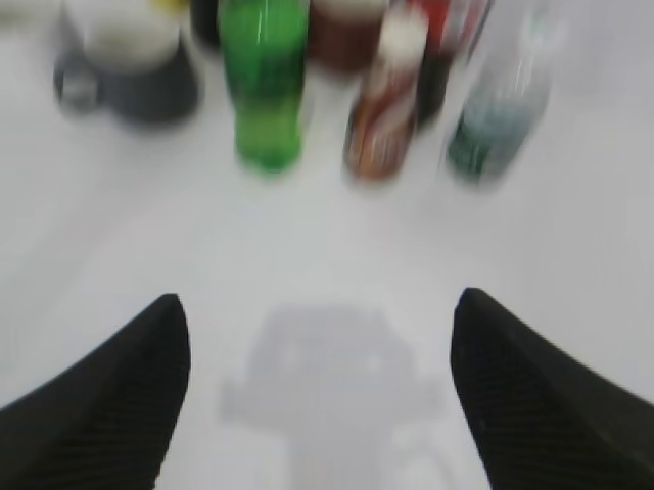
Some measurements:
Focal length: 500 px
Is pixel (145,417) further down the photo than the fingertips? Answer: Yes.
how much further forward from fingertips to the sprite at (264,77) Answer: I'd say 26.7 centimetres.
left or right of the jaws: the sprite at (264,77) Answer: Left, as far as I can tell.
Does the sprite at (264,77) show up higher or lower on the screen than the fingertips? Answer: The sprite at (264,77) is higher in the photo.
